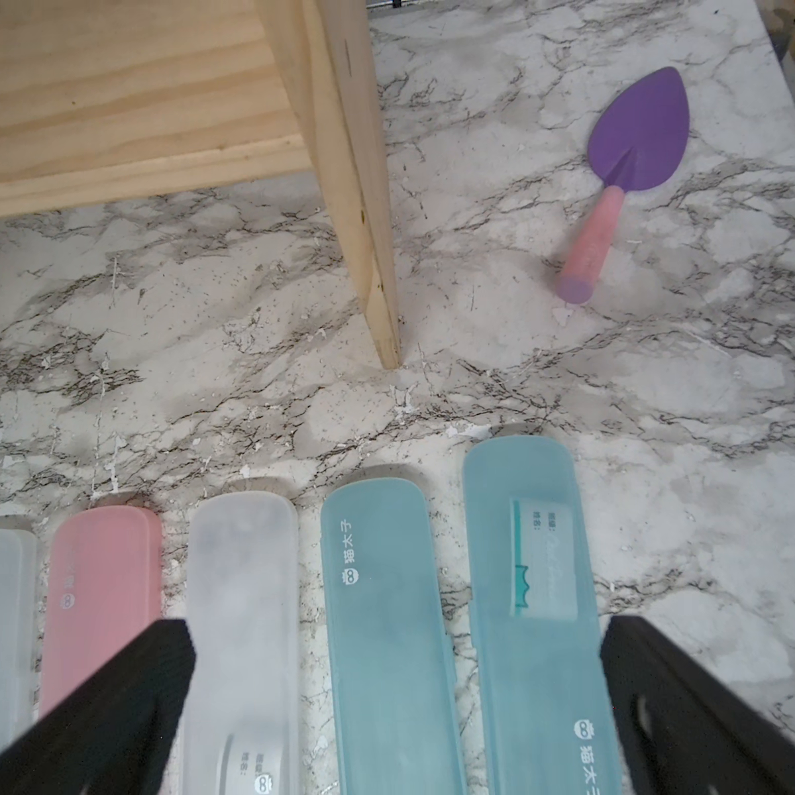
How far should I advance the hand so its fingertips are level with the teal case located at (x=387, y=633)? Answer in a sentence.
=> Along where the gripper points, the separation between its tips and the teal case located at (x=387, y=633) is 5.2 in.
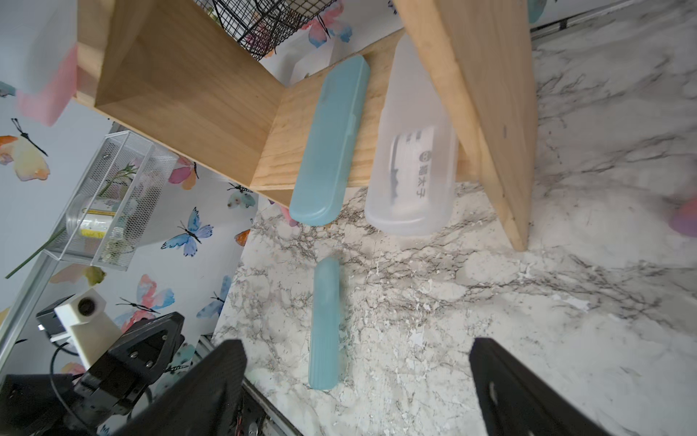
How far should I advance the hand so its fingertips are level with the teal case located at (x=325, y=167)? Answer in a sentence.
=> Along where the gripper points, the separation between its tips and the teal case located at (x=325, y=167) is 8.5 in.
